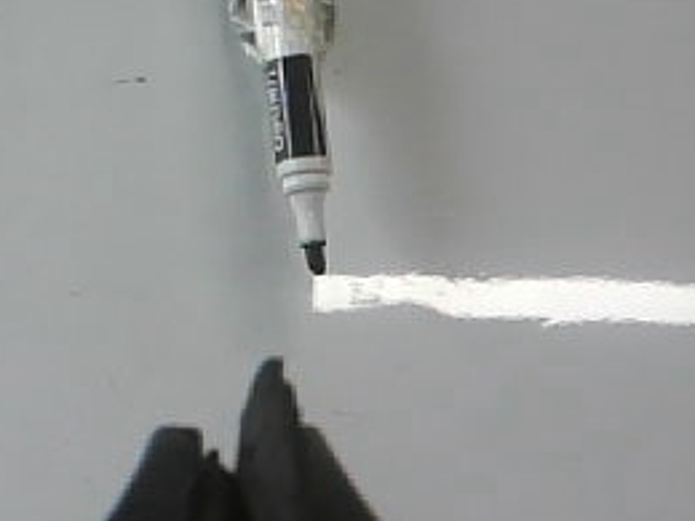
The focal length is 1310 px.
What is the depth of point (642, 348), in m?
0.356
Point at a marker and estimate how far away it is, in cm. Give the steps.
Position in the image: (284, 1)
Opposite edges: (239, 29), (332, 29)
Apparent span = 332 − 239 = 93 px
Physical span ≈ 2.5 cm
Depth = focal length × physical span ÷ apparent span = 1310 × 2.5 ÷ 93 = 35.2 cm
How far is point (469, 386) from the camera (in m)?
0.353
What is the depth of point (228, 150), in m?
0.362
